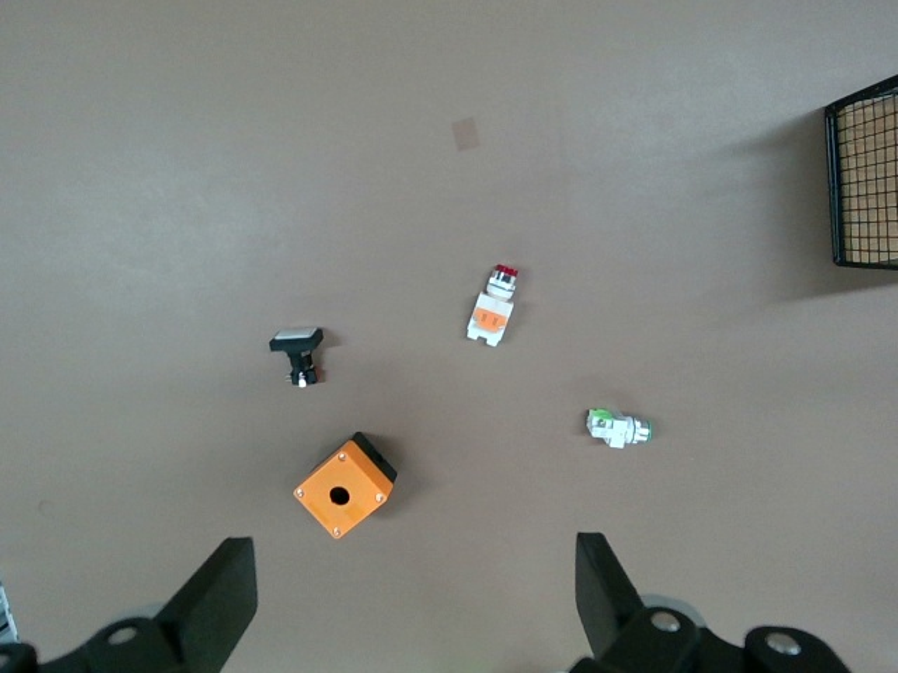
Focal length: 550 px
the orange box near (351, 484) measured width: 9.5 centimetres.
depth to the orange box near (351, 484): 57.1 centimetres.
